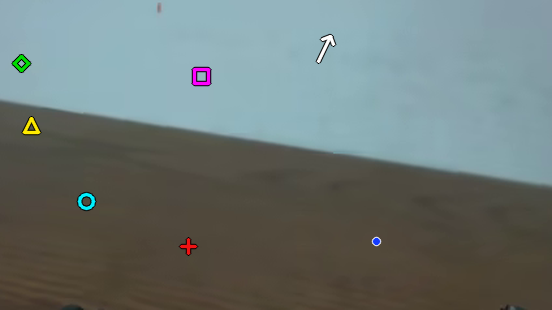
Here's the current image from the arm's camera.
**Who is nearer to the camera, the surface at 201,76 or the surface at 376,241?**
The surface at 376,241.

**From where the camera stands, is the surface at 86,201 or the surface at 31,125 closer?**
The surface at 86,201.

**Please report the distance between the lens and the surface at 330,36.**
0.56 m.

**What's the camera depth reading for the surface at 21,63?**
0.62 m.

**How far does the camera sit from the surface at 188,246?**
0.39 m.

